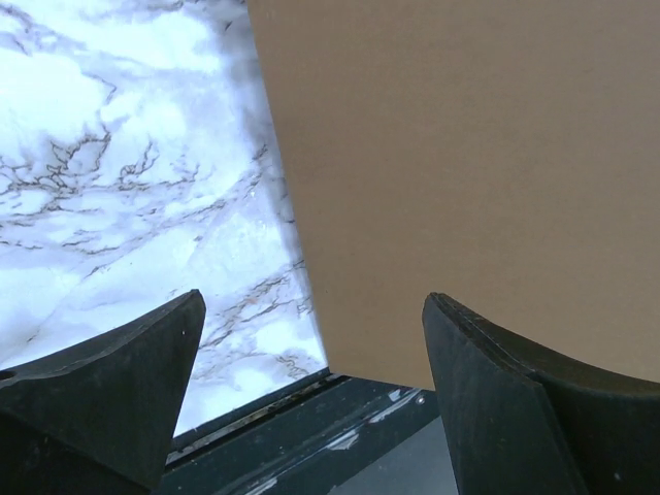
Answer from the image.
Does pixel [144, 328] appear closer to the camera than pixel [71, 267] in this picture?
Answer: yes
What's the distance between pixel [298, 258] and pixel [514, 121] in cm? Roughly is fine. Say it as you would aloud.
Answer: nineteen centimetres
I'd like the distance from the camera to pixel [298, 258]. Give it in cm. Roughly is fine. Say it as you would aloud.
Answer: thirty-four centimetres
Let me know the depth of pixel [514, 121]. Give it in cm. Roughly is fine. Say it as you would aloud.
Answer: twenty centimetres
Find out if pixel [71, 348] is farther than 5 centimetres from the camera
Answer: yes
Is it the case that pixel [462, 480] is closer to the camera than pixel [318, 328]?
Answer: yes
